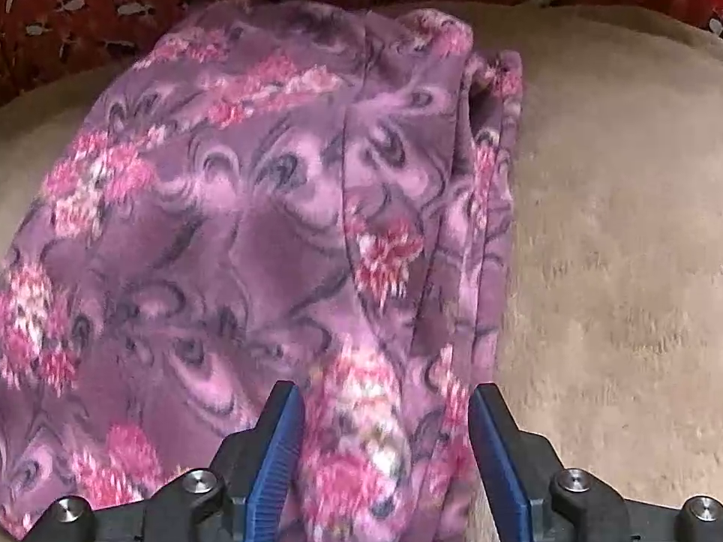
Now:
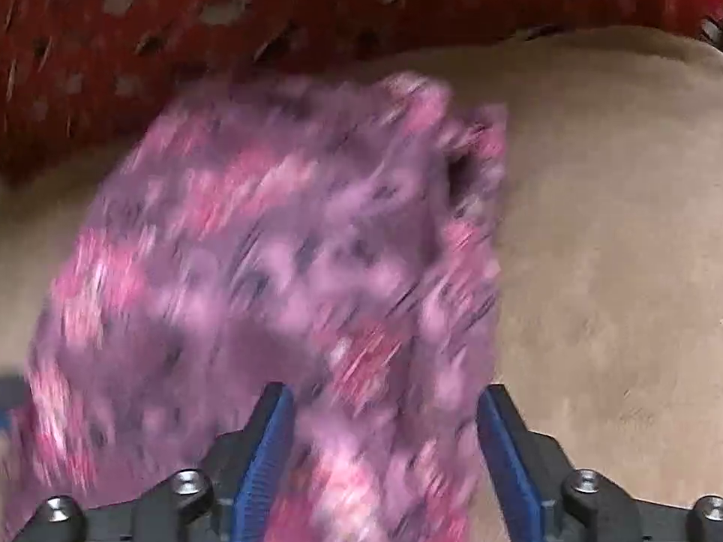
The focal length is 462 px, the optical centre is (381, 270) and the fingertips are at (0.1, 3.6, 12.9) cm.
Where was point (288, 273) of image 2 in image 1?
[316, 164]
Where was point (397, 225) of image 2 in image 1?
[428, 133]
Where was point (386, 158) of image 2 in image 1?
[416, 76]
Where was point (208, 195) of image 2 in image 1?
[227, 94]
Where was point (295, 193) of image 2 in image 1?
[322, 96]
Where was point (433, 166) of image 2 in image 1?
[462, 89]
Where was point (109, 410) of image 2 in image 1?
[101, 303]
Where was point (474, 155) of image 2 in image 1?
[492, 93]
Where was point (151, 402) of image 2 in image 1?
[152, 291]
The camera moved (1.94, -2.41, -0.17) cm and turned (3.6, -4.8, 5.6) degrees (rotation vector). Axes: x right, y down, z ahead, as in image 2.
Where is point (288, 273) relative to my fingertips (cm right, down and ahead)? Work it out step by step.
In image 1: (316, 164)
Lens distortion: small
Without the rotation = (316, 164) rotated by (-3.6, 4.8, -5.6) degrees = (347, 200)
Disparity in y = 200 - 273 = -73 px
Pixels from centre = 200 - 270 = -70 px
Depth = (focal length * move down - pixels from centre * move ahead) / disparity = (462 * (-2.41) - (-70) * (-0.17)) / (-73) = (-1113.42 - 11.9) / (-73) = -1125.32 / (-73) = 15.4 cm
Right of the camera = (x - centre x) * depth / focal length = (288 - 381) * 15.4 / 462 = -3.1 cm
Down from the camera = (y - centre y) * depth / focal length = (273 - 270) * 15.4 / 462 = 0.1 cm
Offset = (right, down, depth) - fingertips = (-3.1, 0.1, 15.4) - (0.1, 3.6, 12.9) = (-3.2, -3.5, 2.5) cm
Between the fingers? no
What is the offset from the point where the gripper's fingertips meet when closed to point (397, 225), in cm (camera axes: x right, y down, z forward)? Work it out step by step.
In image 1: (428, 133)
Lens distortion: small
Without the rotation = (428, 133) rotated by (-3.6, 4.8, -5.6) degrees = (454, 157)
Disparity in y = 157 - 225 = -68 px
Pixels from centre = 157 - 270 = -113 px
Depth = (focal length * move down - pixels from centre * move ahead) / disparity = (462 * (-2.41) - (-113) * (-0.17)) / (-68) = (-1113.42 - 19.21) / (-68) = -1132.63 / (-68) = 16.7 cm
Right of the camera = (x - centre x) * depth / focal length = (397 - 381) * 16.7 / 462 = 0.6 cm
Down from the camera = (y - centre y) * depth / focal length = (225 - 270) * 16.7 / 462 = -1.6 cm
Offset = (right, down, depth) - fingertips = (0.6, -1.6, 16.7) - (0.1, 3.6, 12.9) = (0.5, -5.2, 3.8) cm
Between the fingers? no
